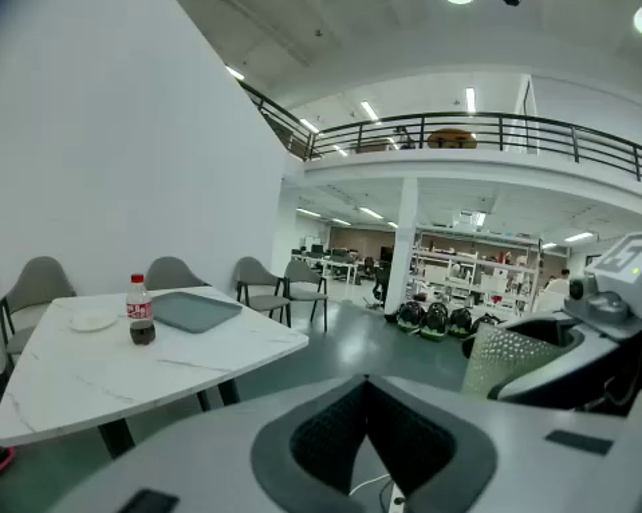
> How far is the surface at x=298, y=212 from the green basket @ x=514, y=362, in feet? Don't guess: give "not visible" if it isn't shown.
20.0 ft
> What's the depth of the surface at x=306, y=196 in this frame, in feet?
18.7 ft
> I'd like the distance from the camera to the surface at x=205, y=264. (Unit: feet)
5.6 ft
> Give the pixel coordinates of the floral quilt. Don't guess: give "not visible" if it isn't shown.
not visible
